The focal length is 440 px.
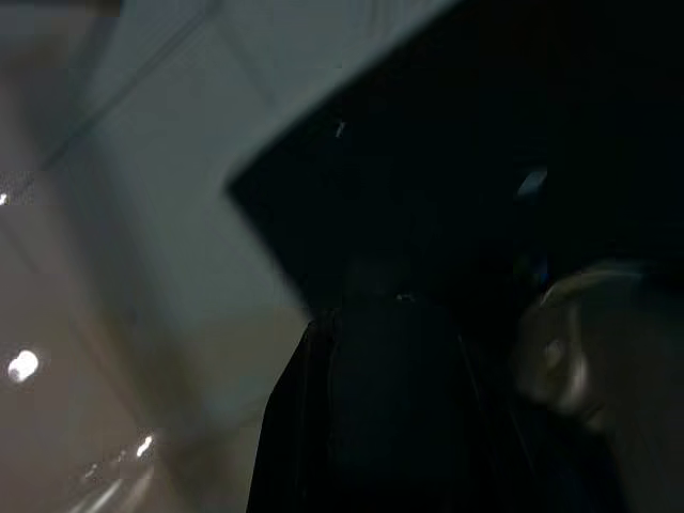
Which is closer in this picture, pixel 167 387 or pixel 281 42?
pixel 281 42

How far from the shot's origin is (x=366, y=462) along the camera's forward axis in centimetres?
6.9

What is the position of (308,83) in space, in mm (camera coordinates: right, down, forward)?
(-54, -243, 617)

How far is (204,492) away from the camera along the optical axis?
912 mm

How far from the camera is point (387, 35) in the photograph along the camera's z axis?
56.1 centimetres

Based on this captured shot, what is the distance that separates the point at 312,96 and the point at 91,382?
76.8 cm

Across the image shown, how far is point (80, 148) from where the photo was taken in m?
0.822

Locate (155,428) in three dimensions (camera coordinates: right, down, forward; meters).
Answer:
(-0.399, 0.363, 0.906)

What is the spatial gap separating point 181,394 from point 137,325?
0.164m

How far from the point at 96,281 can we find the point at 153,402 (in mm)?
272

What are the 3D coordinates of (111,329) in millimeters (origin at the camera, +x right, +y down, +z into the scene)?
(-471, 150, 869)

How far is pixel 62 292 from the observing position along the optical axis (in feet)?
2.913

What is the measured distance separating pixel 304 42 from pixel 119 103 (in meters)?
0.387

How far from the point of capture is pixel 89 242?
844 millimetres

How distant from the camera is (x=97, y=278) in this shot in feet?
2.827

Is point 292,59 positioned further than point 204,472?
No

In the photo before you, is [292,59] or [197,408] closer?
[292,59]

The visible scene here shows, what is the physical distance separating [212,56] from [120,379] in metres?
0.668

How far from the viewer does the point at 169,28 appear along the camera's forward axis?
689 mm

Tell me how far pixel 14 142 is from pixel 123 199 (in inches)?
10.40

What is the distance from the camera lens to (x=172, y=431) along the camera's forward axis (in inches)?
35.31
